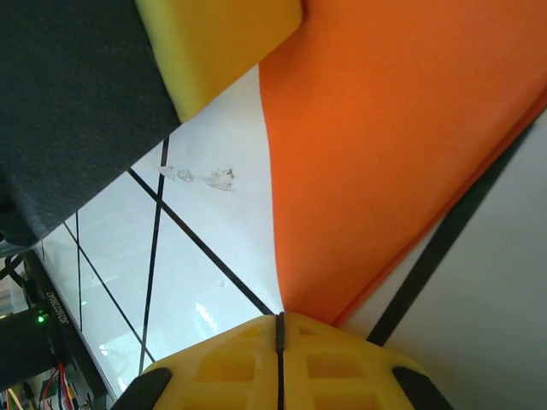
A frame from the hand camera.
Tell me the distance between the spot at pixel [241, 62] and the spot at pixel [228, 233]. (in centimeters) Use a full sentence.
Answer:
A string stretched from the spot at pixel [241, 62] to the spot at pixel [228, 233] would measure 6.4 cm.
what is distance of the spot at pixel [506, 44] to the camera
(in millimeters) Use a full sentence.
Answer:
Measured from the camera, the spot at pixel [506, 44] is 52 mm away.
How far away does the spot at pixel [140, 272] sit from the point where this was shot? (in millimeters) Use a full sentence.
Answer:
Relative to the camera, the spot at pixel [140, 272] sits at a depth of 174 mm.
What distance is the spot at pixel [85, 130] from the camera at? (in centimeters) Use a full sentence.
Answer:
The z-distance from the camera to the spot at pixel [85, 130] is 5.5 cm.
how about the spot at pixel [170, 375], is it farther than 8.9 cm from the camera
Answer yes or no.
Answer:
No
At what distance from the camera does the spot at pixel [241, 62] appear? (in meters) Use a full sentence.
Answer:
Measured from the camera, the spot at pixel [241, 62] is 0.061 m away.
